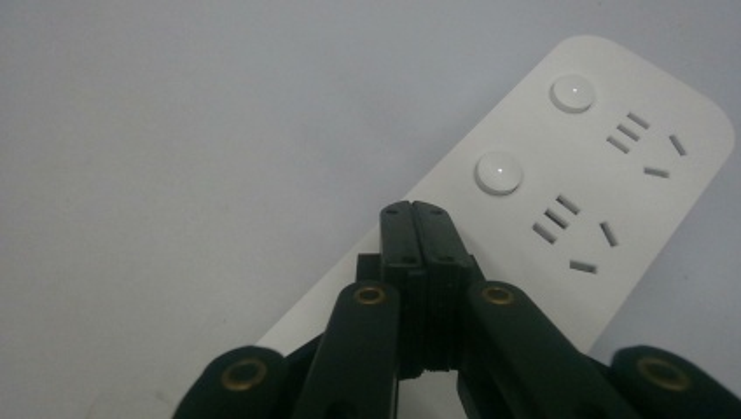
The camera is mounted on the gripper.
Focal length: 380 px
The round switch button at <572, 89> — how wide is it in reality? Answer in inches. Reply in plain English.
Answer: Just about 0.6 inches.
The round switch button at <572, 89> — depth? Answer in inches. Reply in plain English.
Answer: Roughly 5.0 inches from the viewpoint.
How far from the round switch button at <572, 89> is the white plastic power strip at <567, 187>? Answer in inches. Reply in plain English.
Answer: That's roughly 1.4 inches.
